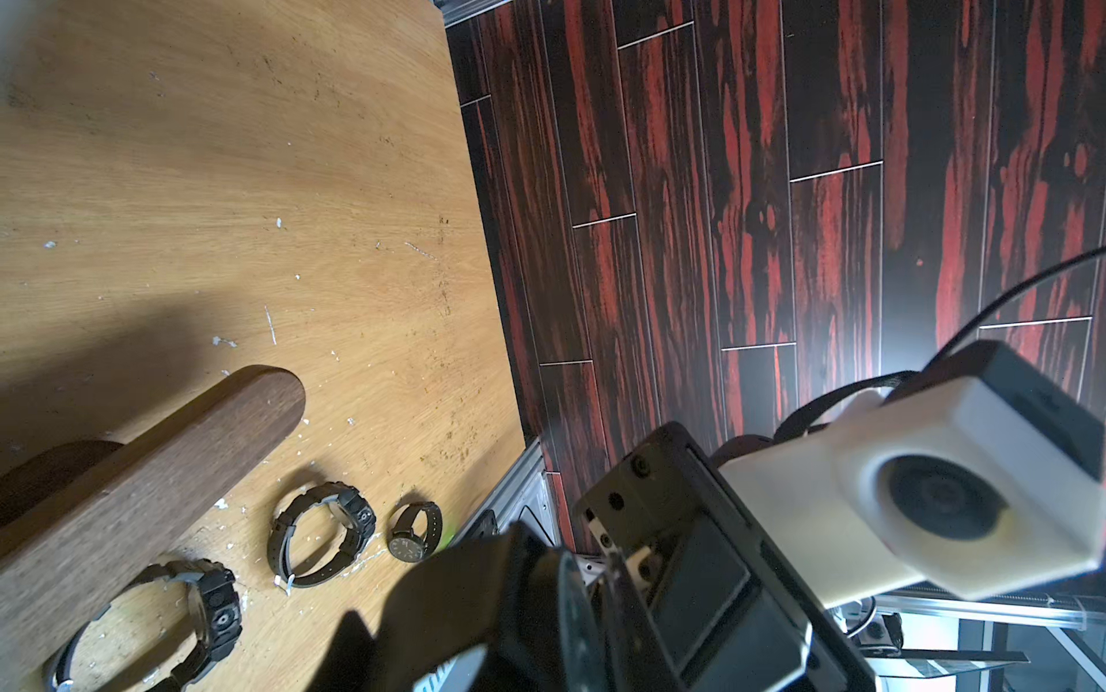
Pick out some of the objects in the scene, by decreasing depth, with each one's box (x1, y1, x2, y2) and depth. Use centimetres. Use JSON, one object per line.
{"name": "black wristwatch", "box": [388, 502, 442, 563], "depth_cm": 42.4}
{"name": "black wristwatch", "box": [267, 482, 376, 588], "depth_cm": 34.6}
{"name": "black wristwatch", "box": [44, 559, 242, 692], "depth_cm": 24.2}

